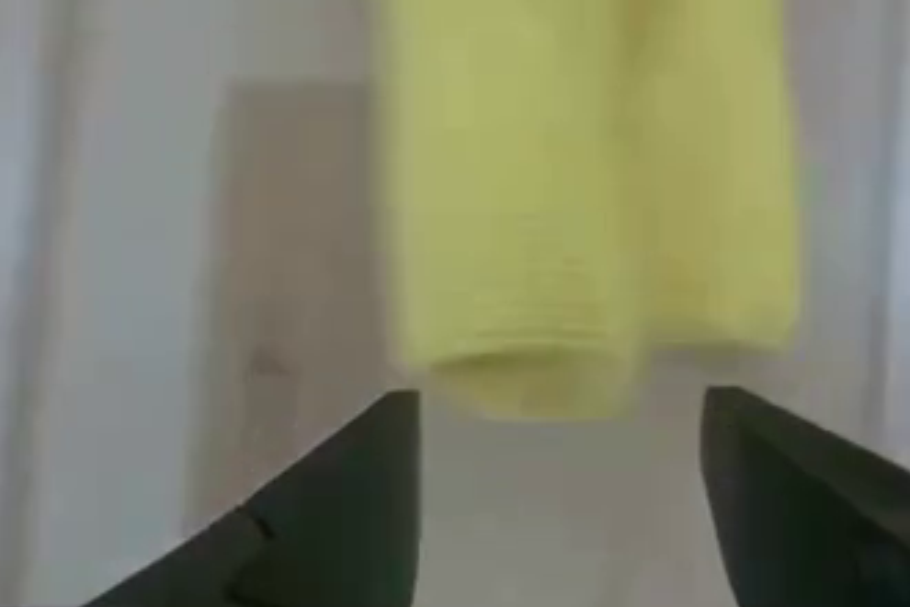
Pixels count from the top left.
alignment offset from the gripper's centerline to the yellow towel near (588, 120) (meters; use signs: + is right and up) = (0.01, 0.03)
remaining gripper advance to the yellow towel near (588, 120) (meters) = 0.05
